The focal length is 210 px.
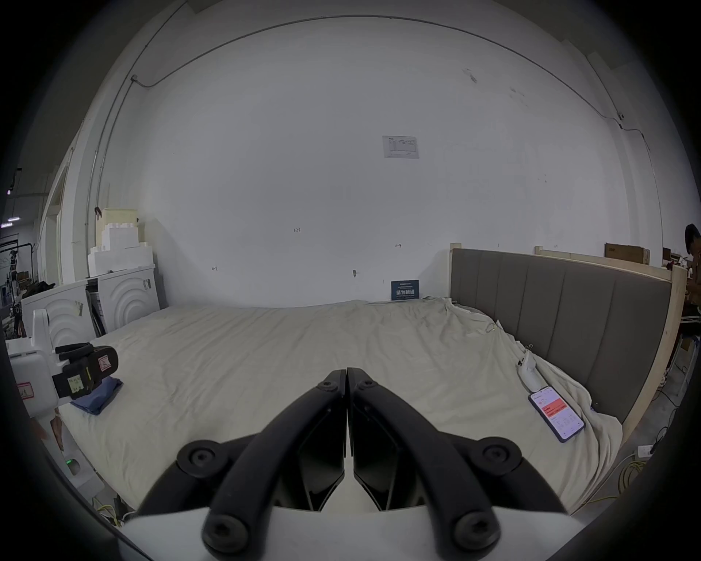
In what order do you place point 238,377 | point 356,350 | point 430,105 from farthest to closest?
point 430,105 → point 356,350 → point 238,377

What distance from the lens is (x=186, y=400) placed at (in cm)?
36.8

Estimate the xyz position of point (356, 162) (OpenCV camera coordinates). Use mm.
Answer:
(37, -723, 1140)

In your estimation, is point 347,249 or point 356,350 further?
point 347,249

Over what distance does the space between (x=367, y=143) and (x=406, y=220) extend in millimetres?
550

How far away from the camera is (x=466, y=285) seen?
0.93 metres

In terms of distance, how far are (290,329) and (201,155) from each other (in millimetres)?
1477

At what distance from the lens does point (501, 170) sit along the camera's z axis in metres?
1.11

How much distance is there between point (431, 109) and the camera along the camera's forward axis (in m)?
1.05

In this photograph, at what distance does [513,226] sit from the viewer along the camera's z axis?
1175mm

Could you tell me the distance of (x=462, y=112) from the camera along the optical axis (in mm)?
1037

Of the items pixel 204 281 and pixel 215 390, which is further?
pixel 204 281

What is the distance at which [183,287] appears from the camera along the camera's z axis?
1.30 metres

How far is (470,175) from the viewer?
1.13 m

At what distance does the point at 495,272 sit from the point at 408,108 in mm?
1208

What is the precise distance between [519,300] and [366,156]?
1.12m

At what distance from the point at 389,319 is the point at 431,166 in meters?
0.98

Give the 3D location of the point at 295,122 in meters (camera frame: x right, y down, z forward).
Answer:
(-0.366, -1.048, 1.088)

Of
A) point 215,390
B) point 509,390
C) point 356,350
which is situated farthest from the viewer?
point 356,350

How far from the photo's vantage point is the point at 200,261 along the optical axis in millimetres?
1262

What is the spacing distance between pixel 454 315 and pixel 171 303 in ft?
6.70

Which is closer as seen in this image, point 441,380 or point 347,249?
point 441,380

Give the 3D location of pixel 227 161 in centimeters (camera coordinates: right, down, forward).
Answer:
(-86.7, -83.5, 113.5)
